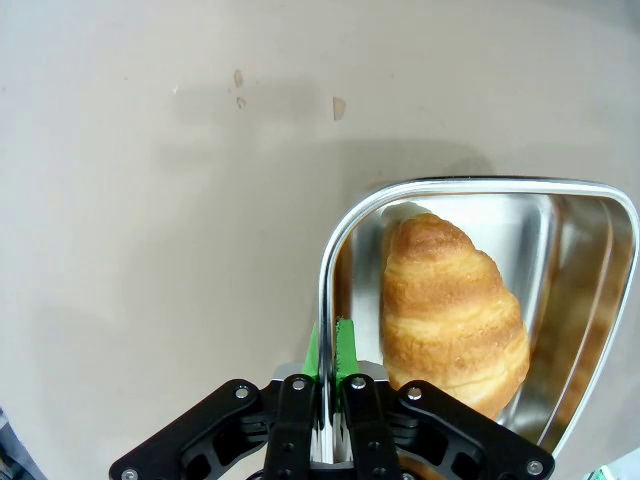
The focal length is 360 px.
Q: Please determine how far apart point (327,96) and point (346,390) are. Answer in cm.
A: Around 14.9 cm, point to point.
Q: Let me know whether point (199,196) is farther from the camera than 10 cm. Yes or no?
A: Yes.
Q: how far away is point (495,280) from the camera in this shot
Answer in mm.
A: It's 152 mm away.
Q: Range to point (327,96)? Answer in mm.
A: About 186 mm from the camera.
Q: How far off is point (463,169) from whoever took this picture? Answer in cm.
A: About 19.7 cm from the camera.
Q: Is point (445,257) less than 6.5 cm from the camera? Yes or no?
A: No.
